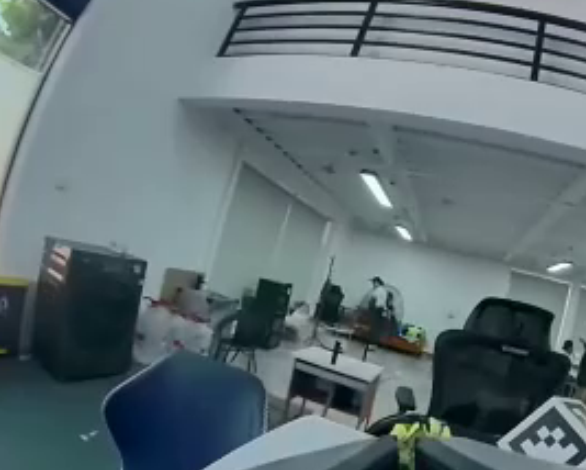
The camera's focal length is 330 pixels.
the point at (321, 110) depth estimate = 9 ft
distance from camera to the point at (266, 196) = 16 ft
closer to camera (the point at (361, 23) vs the point at (303, 275)) = the point at (361, 23)
the point at (490, 418) vs the point at (361, 273) nearer = the point at (490, 418)
